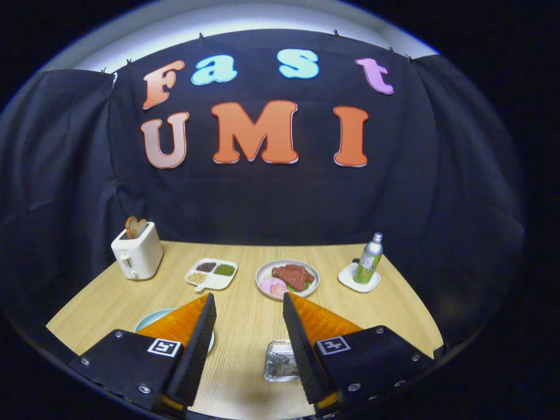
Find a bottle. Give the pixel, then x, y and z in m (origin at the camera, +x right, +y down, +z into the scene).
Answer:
(368, 258), at (0.264, 0.156, 0.499)

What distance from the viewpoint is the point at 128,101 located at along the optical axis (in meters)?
0.605

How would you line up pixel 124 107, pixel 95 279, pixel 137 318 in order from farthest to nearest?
pixel 124 107
pixel 95 279
pixel 137 318

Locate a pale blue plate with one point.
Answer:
[152,318]

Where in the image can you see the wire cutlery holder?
(279, 361)

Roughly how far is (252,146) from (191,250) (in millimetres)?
574

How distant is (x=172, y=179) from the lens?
2.558ft

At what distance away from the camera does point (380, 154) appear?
0.700 meters

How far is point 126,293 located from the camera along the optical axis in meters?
0.419

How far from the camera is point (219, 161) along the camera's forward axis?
0.742 m

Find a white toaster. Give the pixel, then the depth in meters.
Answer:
(137, 252), 0.482 meters

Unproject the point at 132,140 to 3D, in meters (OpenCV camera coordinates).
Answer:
(-0.726, -0.428, 0.698)

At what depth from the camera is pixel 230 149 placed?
720 mm

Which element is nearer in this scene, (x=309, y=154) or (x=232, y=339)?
(x=232, y=339)

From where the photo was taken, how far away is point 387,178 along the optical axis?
2.411ft

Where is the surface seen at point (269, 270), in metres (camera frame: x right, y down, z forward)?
(-0.032, 0.235, 0.614)

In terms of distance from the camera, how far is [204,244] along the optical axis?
2.729ft

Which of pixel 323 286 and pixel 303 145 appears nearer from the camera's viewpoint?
pixel 323 286

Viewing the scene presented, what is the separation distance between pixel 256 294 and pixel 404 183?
0.800 m

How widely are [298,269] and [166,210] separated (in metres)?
0.716

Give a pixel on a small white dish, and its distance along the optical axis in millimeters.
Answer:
[359, 287], 513 millimeters

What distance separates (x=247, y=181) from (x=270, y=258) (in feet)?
1.199
